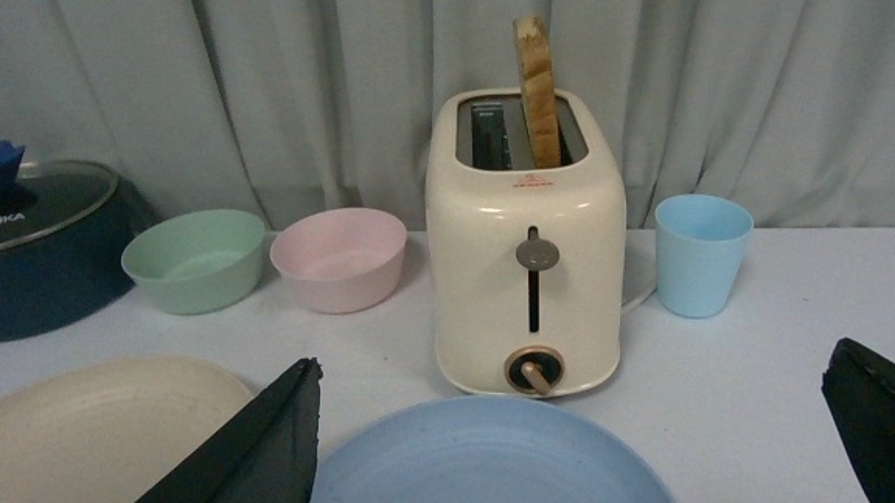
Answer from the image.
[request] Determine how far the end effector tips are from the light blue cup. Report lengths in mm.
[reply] around 406 mm
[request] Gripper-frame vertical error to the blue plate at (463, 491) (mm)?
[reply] down: 251 mm
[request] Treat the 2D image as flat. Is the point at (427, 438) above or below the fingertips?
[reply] below
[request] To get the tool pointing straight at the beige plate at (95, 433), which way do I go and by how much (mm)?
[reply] left: 278 mm, down: 258 mm
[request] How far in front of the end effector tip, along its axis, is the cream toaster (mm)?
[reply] around 229 mm
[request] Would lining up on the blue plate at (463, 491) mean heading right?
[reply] no
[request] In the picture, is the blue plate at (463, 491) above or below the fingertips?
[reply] below
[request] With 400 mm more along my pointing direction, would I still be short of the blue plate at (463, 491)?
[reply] no
